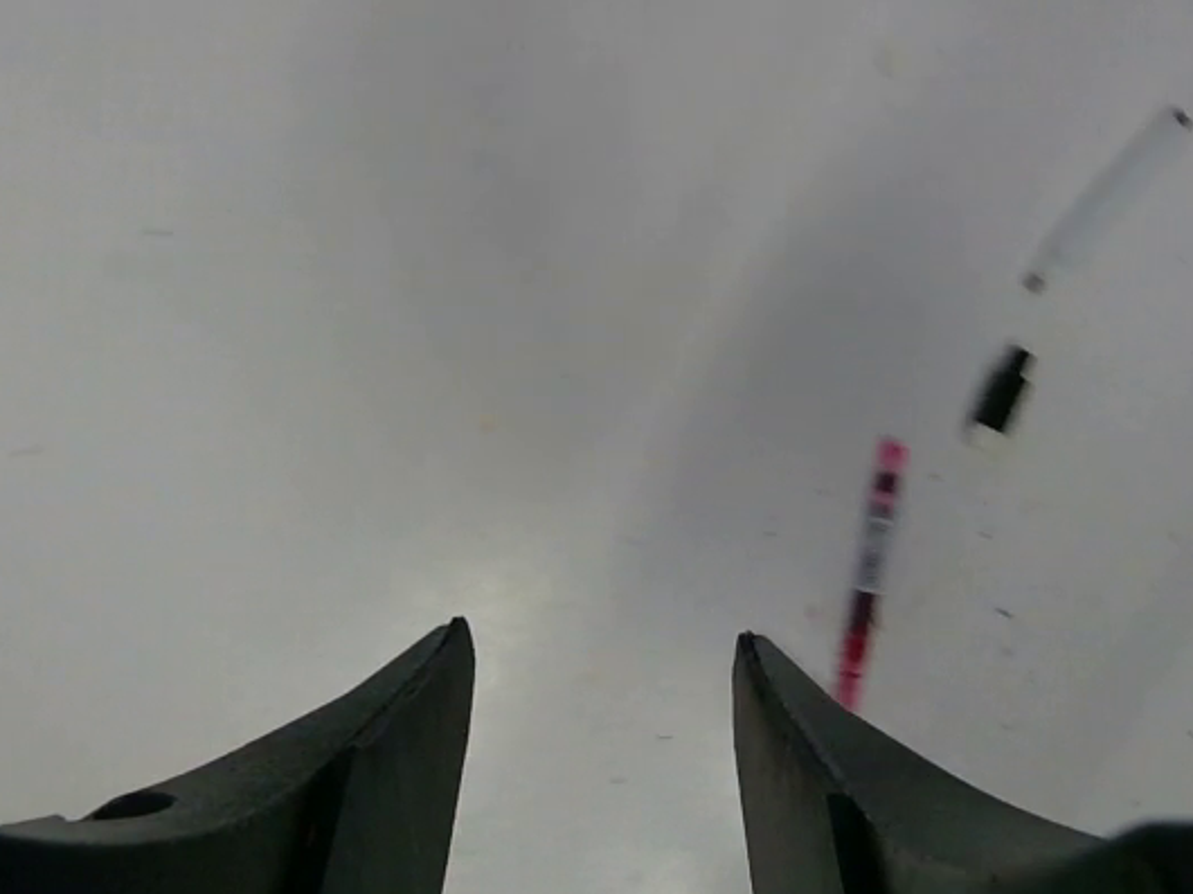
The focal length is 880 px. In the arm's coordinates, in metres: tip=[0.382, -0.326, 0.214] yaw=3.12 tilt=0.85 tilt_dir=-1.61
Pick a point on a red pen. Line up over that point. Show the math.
Red pen: at (863, 618)
Going straight down, the gripper lands at: (618, 574)
Error right in the picture ≈ 0.098 m
Error up in the picture ≈ -0.016 m
Picture right, in the arm's axes = (cos(yaw), sin(yaw)) = (cos(3.12), sin(3.12)) = (-1.000, 0.022)
Picture up, in the arm's axes = (-sin(yaw), cos(yaw)) = (-0.022, -1.000)
Move = error right × picture right + error up × picture up = 0.098 × (-1.000, 0.022) + (-0.016) × (-0.022, -1.000) = (-0.098, 0.018) m
Goal = tip + move = (0.382, -0.326) + (-0.098, 0.018) = (0.284, -0.308) m
Length of the move = √((-0.098)² + 0.018²) = 0.100 m
Already lined up (within 0.02 m)? 0.100 ≥ 0.02, so no
